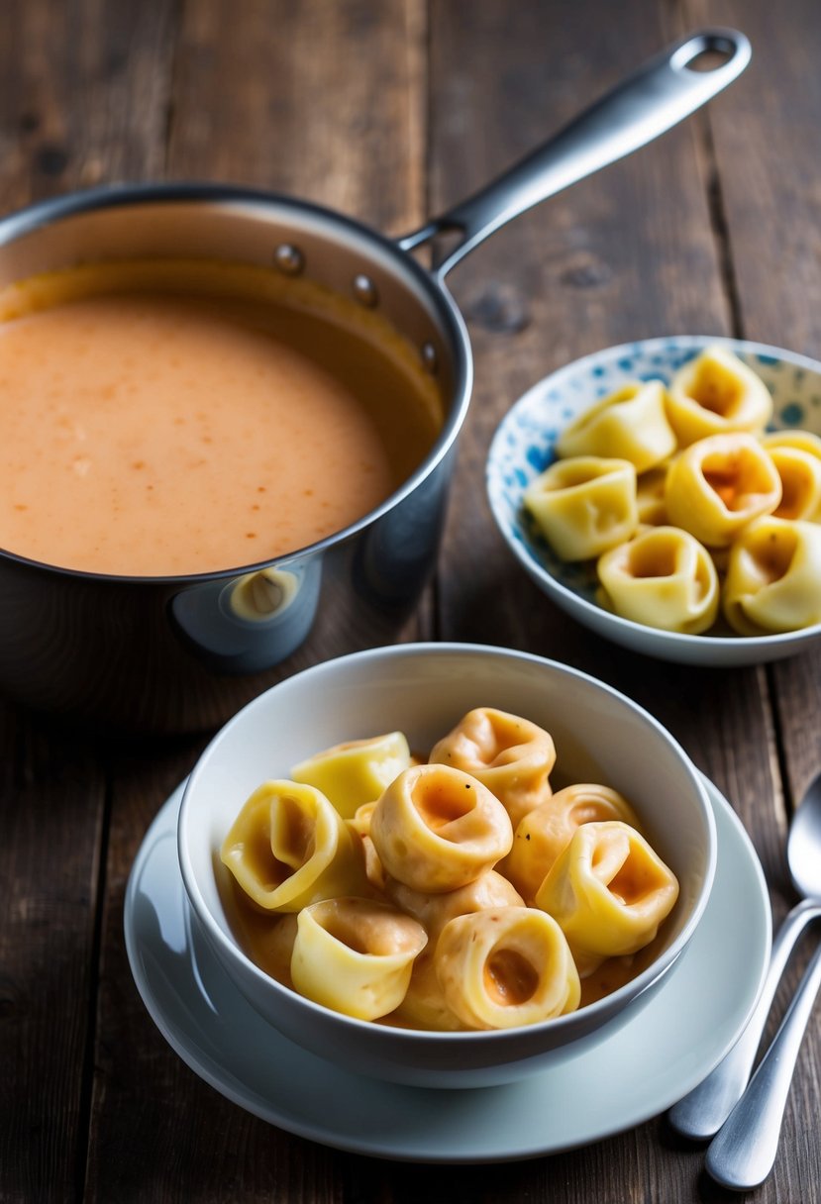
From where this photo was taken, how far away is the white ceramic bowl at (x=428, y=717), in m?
Around 0.633 m.
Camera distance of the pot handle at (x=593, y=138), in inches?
Around 29.5 in.
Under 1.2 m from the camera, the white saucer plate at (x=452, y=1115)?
Yep.
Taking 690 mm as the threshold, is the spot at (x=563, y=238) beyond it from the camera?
Yep.
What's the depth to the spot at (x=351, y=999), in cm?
Around 53.0 cm.
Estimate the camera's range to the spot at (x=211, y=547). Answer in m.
Around 0.663 m.
